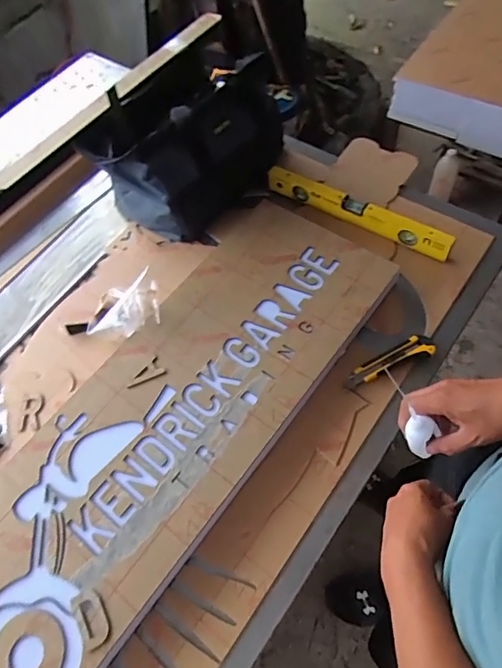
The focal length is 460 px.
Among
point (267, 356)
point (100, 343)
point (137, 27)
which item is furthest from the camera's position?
point (137, 27)

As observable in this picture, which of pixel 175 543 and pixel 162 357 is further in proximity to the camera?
pixel 162 357

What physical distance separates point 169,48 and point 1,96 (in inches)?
40.29

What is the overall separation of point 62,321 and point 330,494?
1.879 feet

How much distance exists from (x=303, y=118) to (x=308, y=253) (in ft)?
3.850

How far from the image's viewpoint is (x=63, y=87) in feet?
4.032

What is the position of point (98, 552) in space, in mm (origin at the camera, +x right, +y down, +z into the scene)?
(-210, 302, 639)

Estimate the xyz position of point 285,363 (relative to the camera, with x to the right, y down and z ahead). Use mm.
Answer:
(55, 48, 742)

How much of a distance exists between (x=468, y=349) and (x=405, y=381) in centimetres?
101.0

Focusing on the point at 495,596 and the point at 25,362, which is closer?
the point at 495,596

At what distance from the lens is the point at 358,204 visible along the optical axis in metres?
0.893

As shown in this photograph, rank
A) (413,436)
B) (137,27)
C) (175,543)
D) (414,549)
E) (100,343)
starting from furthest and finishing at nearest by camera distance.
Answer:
(137,27), (100,343), (175,543), (413,436), (414,549)

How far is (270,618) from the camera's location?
623 millimetres

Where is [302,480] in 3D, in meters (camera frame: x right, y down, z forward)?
(0.078, 0.222, 0.698)

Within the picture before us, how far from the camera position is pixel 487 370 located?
1.585 metres

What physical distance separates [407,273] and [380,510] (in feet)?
2.553

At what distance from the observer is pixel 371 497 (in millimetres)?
1332

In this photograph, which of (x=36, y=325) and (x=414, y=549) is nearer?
(x=414, y=549)

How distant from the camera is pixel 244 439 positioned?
695 mm

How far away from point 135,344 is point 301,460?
0.331 m

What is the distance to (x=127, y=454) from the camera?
70.4 cm

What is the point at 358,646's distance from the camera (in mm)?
1217

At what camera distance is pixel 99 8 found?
1.785m
